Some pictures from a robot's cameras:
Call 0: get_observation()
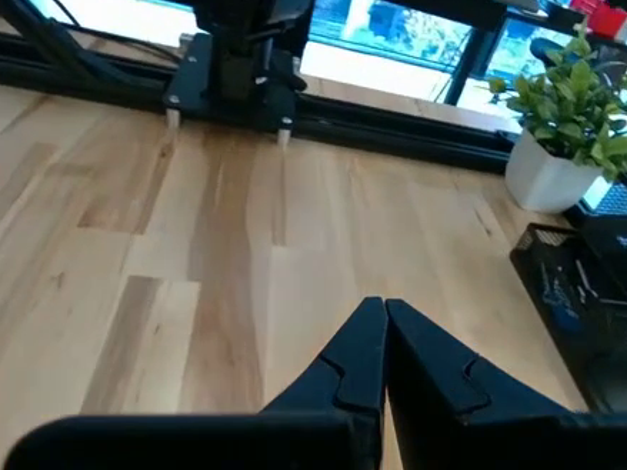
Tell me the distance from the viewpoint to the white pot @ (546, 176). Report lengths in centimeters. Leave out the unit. 43.9
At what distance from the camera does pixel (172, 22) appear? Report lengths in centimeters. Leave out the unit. 66.9
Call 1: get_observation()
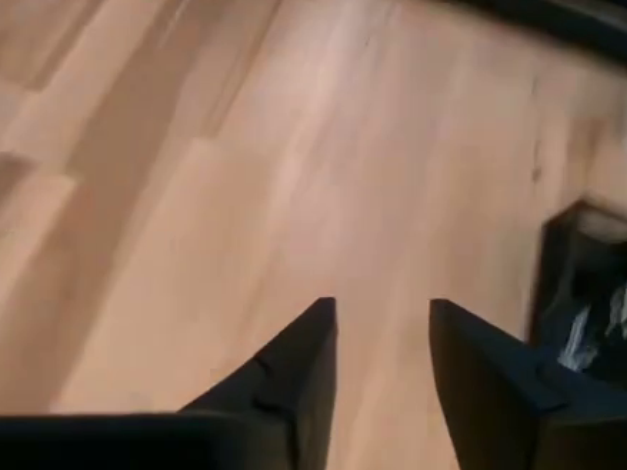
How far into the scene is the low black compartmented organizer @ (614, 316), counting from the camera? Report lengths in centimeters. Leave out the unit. 22.2
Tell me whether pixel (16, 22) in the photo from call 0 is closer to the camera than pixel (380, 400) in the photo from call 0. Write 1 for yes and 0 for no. 0
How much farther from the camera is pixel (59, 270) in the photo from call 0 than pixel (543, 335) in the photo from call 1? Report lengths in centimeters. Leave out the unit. 5.7
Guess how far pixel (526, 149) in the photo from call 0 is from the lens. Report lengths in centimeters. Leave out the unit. 46.3
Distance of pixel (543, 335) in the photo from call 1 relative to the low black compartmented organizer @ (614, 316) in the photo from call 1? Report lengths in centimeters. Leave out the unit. 3.5
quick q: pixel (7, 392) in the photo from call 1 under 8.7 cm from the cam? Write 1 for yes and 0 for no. 0
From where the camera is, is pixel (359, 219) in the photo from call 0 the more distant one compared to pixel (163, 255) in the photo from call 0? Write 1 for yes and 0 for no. 1
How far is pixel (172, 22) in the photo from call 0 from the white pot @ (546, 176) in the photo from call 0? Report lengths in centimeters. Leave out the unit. 54.2
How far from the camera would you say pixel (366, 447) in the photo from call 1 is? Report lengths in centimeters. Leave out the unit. 21.8
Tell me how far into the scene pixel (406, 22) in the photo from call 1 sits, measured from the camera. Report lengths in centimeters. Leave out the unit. 30.8
